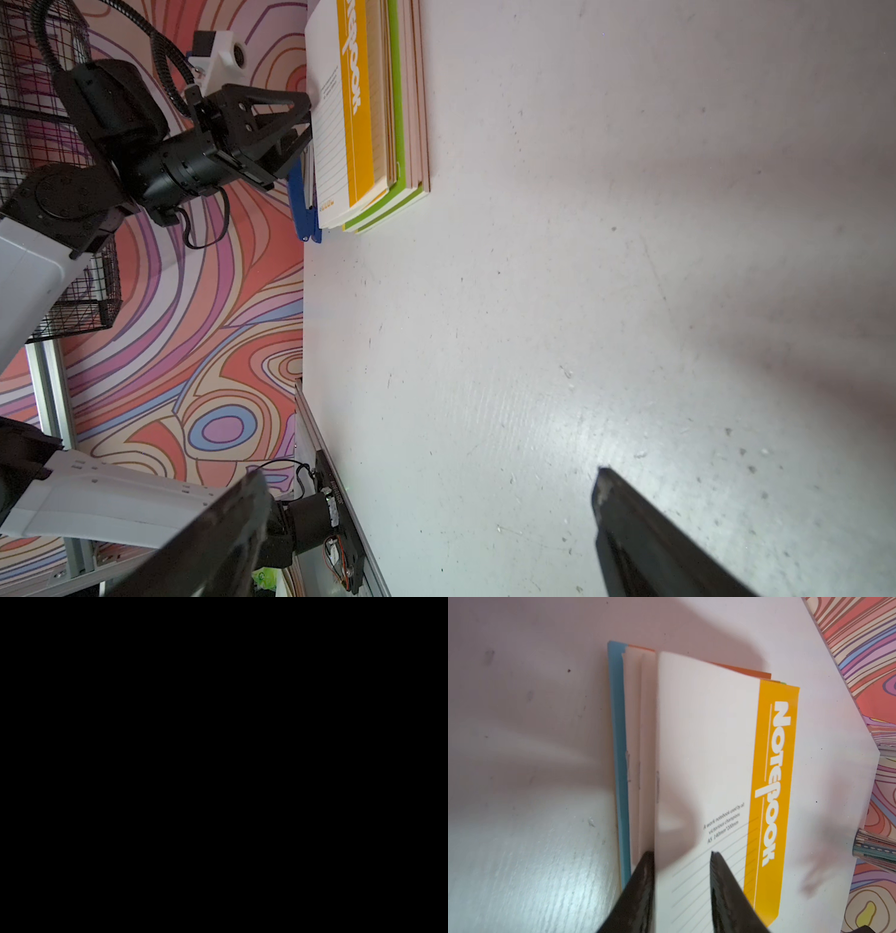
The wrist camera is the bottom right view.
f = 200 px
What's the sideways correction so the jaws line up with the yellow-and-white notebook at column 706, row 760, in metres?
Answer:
0.013 metres to the right
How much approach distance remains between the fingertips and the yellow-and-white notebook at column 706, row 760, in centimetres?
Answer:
2.9 centimetres
